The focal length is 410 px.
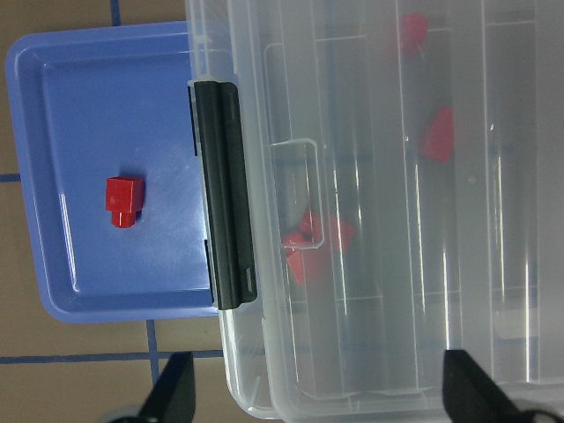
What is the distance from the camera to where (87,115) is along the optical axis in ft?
1.55

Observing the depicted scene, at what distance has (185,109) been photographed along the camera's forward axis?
0.47 m

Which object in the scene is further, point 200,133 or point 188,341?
point 188,341

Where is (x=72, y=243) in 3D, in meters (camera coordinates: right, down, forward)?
(-0.258, 0.037, 0.499)

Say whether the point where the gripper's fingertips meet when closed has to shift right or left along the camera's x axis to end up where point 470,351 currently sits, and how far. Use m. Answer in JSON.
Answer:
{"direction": "right", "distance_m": 0.123}

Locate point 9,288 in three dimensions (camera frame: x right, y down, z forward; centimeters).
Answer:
(-34.6, 9.5, 51.2)

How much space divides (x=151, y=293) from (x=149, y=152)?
0.563 feet

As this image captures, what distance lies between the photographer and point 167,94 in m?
0.47

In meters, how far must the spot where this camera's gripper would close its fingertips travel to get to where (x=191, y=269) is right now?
0.36

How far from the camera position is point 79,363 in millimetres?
526

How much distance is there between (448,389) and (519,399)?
0.637ft

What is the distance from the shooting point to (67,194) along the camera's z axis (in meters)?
0.49

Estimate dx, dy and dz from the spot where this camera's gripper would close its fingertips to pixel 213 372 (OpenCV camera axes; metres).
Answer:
(-0.102, 0.145, 0.359)

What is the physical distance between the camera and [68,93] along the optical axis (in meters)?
0.47

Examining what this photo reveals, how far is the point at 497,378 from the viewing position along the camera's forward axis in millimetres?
301

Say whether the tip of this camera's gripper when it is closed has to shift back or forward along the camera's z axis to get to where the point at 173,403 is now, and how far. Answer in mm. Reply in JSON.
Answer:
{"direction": "back", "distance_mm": 41}

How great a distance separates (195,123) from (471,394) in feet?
0.82

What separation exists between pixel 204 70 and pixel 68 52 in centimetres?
25.1

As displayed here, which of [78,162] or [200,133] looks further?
[78,162]

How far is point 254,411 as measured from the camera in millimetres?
323

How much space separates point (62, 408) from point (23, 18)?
0.48 meters

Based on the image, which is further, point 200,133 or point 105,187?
point 105,187

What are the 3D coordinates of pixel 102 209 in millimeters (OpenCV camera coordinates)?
(-218, -5, 491)

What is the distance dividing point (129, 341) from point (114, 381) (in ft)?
0.20

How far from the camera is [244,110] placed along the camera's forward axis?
0.982ft
